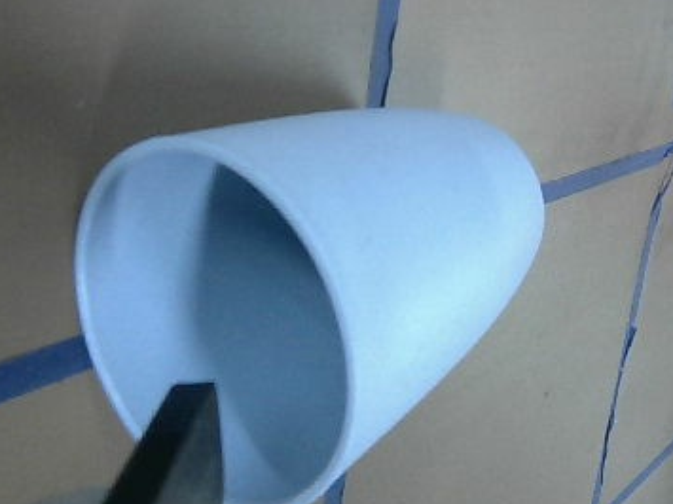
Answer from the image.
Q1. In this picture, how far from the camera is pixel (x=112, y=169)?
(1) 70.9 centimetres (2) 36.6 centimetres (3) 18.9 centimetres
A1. 3

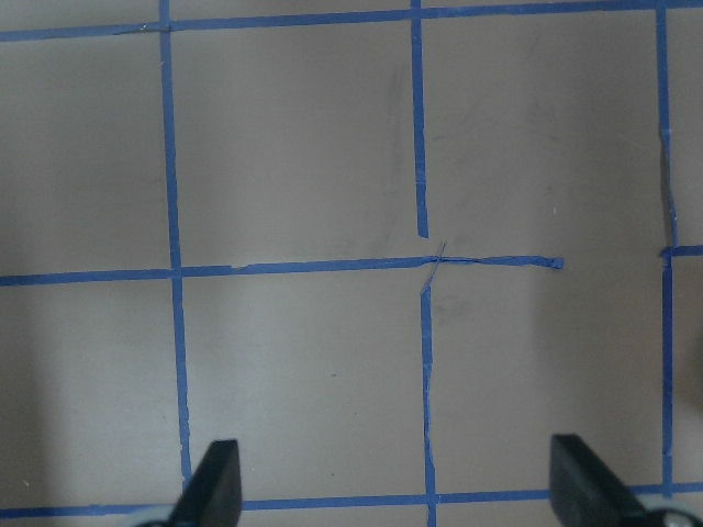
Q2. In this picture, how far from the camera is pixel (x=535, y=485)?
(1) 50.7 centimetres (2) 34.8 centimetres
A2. 1

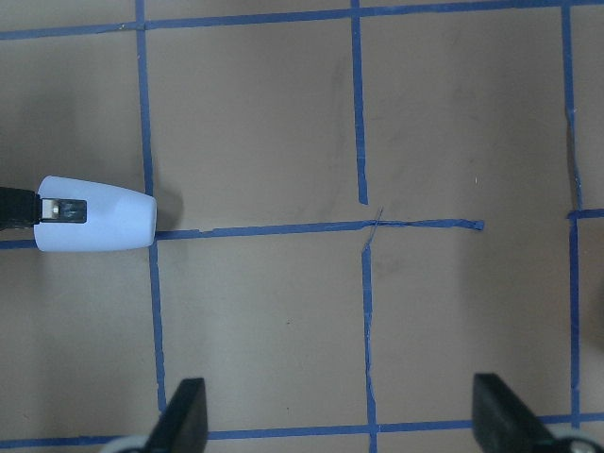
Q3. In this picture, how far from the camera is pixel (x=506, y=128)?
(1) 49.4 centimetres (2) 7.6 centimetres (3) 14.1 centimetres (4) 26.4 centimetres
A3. 1

